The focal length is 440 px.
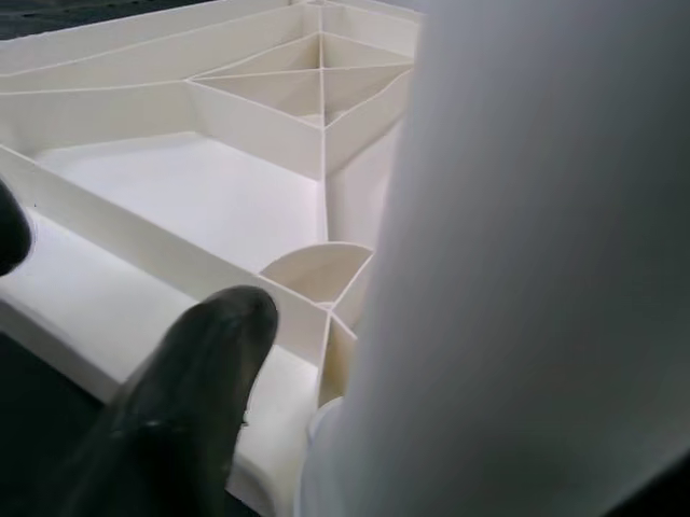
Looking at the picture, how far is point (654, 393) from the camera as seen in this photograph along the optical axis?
8.0cm

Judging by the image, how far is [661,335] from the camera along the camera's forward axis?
0.076m

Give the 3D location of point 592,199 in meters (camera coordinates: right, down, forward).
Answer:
(0.043, -0.009, 0.075)

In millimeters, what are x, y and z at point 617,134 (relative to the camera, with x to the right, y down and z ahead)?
(48, -21, 76)

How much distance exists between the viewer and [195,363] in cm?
6.8

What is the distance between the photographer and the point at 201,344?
0.233 feet

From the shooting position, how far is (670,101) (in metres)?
0.073

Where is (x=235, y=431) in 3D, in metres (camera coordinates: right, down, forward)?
(-0.018, 0.029, 0.072)

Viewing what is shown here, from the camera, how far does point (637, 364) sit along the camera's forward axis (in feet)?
0.272

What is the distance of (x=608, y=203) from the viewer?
7.4 centimetres

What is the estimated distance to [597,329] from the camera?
0.276 feet

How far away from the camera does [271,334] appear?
84mm
